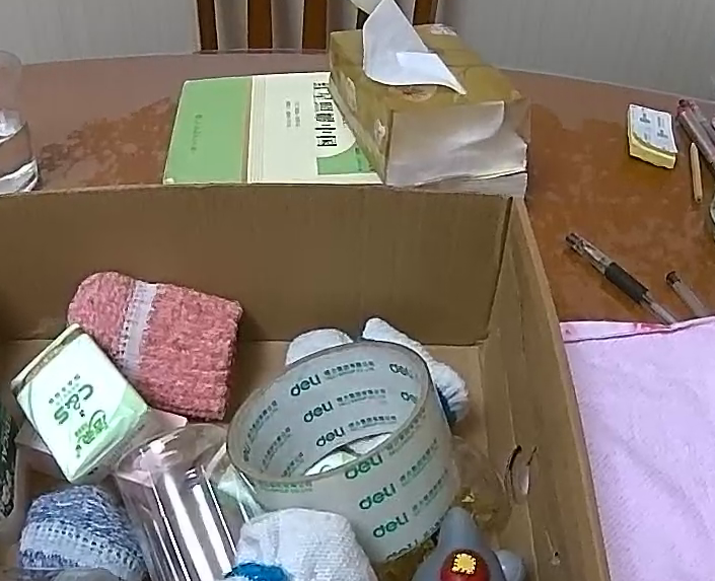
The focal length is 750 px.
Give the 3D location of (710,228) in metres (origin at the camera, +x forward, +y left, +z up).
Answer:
(0.501, -0.251, 0.053)

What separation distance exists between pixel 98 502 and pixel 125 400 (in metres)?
0.046

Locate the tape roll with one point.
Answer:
[345,438]

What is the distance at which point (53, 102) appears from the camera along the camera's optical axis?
0.596 meters

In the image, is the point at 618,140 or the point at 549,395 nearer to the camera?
the point at 549,395

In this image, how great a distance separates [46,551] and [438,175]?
12.33 inches

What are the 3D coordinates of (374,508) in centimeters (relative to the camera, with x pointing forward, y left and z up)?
(25.3, -0.6, -7.5)

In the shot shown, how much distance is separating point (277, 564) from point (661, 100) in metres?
0.571

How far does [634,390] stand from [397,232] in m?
0.159

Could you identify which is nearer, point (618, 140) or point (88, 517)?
point (88, 517)

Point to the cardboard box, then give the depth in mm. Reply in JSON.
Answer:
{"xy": [219, 245], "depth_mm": 356}

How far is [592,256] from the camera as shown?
463mm

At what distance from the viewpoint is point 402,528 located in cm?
26.0

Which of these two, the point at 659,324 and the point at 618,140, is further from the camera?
the point at 618,140

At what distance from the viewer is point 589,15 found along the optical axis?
44.59 inches

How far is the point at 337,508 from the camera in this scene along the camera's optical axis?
25.0 cm

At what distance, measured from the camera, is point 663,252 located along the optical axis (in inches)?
18.98

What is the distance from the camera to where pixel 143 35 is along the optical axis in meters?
1.197

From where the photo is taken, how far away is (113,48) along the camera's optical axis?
1211mm
